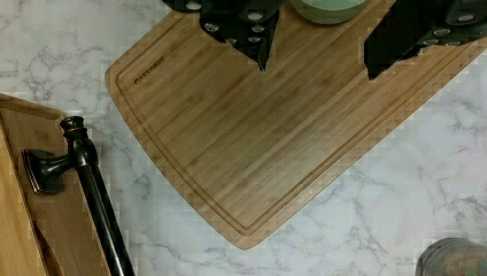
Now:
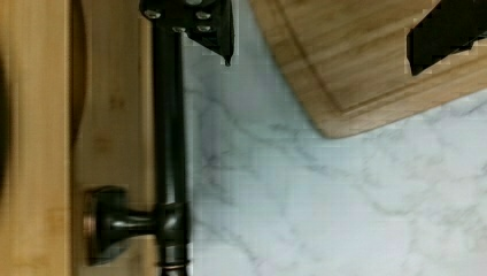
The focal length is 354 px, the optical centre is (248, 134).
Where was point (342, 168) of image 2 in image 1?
[262, 265]
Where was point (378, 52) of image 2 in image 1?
[256, 181]
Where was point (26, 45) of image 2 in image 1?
out of view
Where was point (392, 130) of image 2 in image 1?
[285, 228]
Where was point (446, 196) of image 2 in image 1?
[333, 261]
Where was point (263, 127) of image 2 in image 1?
[199, 253]
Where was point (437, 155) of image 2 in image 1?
[318, 235]
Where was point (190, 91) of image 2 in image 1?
[139, 244]
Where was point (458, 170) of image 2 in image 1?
[335, 241]
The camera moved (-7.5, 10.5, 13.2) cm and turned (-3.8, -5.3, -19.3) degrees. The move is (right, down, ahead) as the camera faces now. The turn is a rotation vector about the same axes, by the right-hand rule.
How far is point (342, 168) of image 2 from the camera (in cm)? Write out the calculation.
Match in image 1: (262, 265)
Lens distortion: small
Corrected for the turn = (262, 265) rotated by (3.8, 5.3, 19.3) degrees = (254, 242)
Shift in x = 254 - 342 = -88 px
Pixels from centre = 254 - 248 = 6 px
Depth = (focal length * move right - pixels from centre * move ahead) / shift = (354 * (-7.5) - 6 * 13.2) / (-88) = (-2655 - 79.2) / (-88) = -2734.2 / (-88) = 31.1 cm
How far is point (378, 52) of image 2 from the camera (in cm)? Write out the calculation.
Match in image 1: (256, 181)
Lens distortion: small
Corrected for the turn = (256, 181) rotated by (3.8, 5.3, 19.3) degrees = (276, 163)
Shift in y = 163 - 52 = 111 px
Pixels from centre = 163 - 134 = 29 px
Depth = (focal length * move down - pixels from centre * move ahead) / shift = (354 * 10.5 - 29 * 13.2) / 111 = (3717 - 382.8) / 111 = 3334.2 / 111 = 30.0 cm
